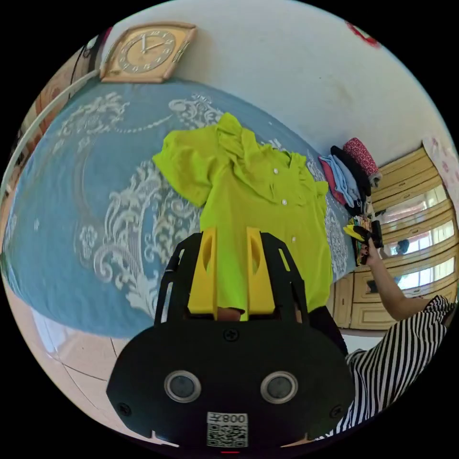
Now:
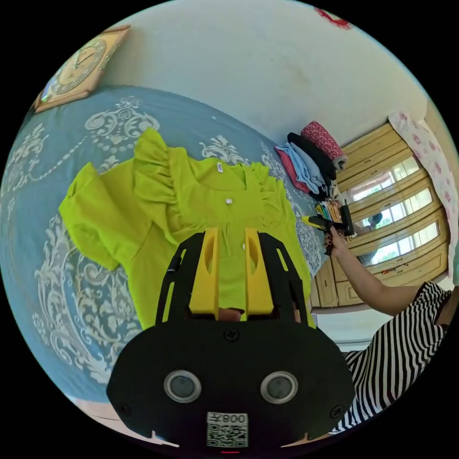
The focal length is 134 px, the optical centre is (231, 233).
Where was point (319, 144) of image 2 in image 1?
[358, 160]
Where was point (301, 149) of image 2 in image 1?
[342, 162]
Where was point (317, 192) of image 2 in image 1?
[352, 205]
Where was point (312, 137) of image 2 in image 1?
[352, 152]
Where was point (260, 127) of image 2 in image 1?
[307, 138]
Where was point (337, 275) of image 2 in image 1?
[356, 295]
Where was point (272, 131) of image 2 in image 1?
[317, 142]
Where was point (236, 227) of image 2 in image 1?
[284, 210]
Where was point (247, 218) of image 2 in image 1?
[293, 207]
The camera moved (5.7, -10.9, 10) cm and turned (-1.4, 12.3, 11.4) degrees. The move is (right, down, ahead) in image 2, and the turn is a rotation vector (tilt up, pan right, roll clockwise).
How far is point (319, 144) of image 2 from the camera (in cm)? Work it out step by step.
Same point in image 1: (358, 160)
Lens distortion: too large to triangulate
Depth ≈ 71.8 cm
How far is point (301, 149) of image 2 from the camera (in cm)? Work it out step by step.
Same point in image 1: (342, 162)
Lens distortion: too large to triangulate
Depth ≈ 81.4 cm
